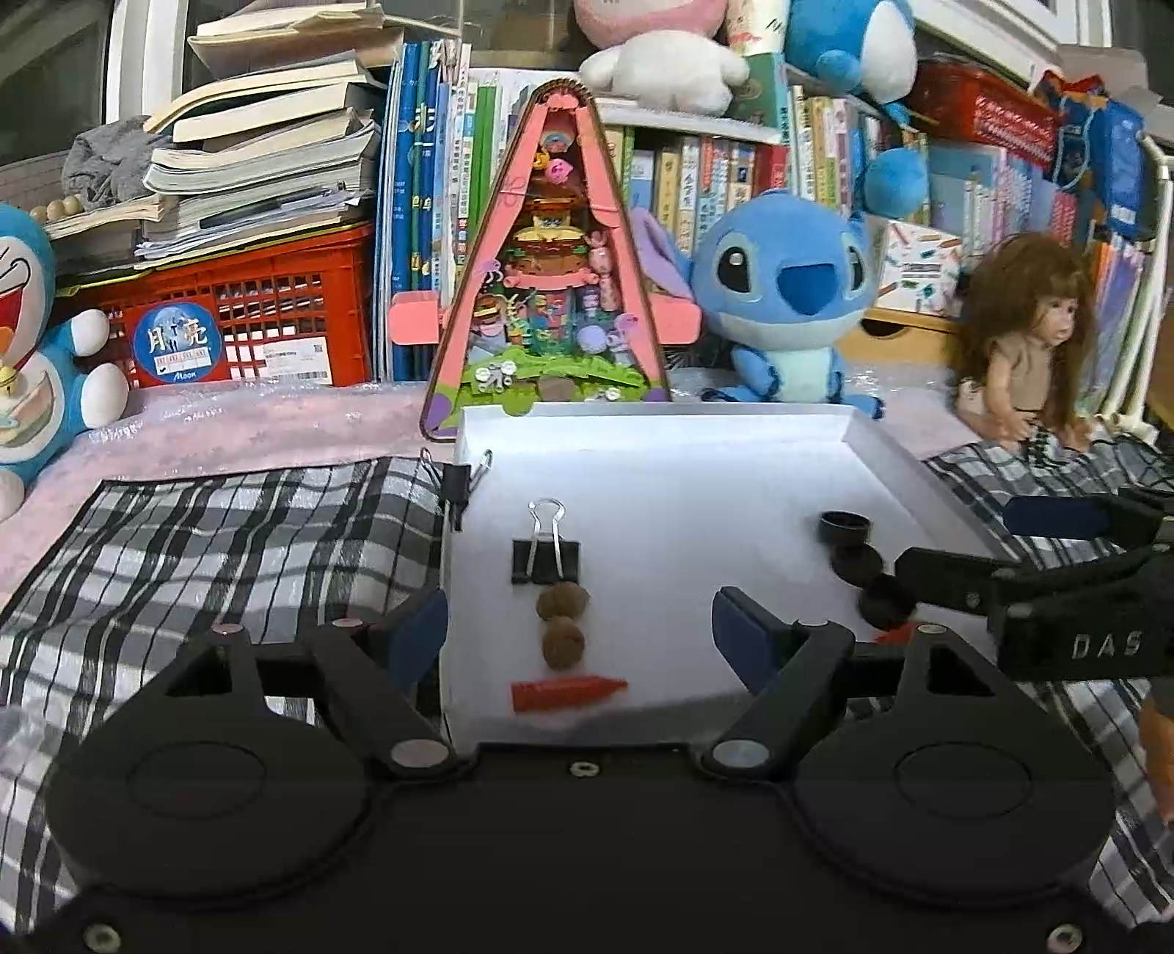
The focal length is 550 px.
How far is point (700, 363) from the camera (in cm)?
50.5
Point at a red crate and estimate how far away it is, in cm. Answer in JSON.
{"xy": [287, 310], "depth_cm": 39.6}
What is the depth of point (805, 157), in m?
0.469
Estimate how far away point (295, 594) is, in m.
0.228
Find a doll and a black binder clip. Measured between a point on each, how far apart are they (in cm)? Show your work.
Doll: at (1021, 343), depth ≈ 42.8 cm
Black binder clip: at (544, 561), depth ≈ 26.1 cm
Difference in the image plane ≈ 50.7 cm
Depth difference = 42.8 - 26.1 = 16.7 cm
Straight-line distance = sqrt(difference in the image plane^2 + depth difference^2) = sqrt(50.7^2 + 16.7^2) = 53.4 cm
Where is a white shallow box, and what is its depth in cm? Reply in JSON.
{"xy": [687, 501], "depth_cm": 32.4}
